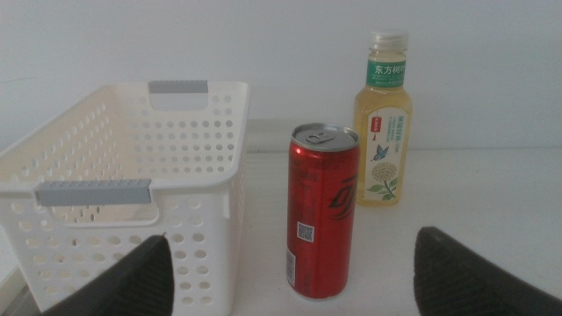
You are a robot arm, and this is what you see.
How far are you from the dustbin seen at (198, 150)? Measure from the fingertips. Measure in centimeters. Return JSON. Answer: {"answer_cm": 42.7}
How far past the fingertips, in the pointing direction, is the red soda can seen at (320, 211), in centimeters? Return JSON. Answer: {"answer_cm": 16.9}
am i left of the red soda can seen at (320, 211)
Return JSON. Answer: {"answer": true}
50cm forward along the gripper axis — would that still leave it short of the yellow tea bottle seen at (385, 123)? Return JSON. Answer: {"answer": false}
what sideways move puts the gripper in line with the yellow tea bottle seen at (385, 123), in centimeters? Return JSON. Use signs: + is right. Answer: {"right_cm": 10.9}
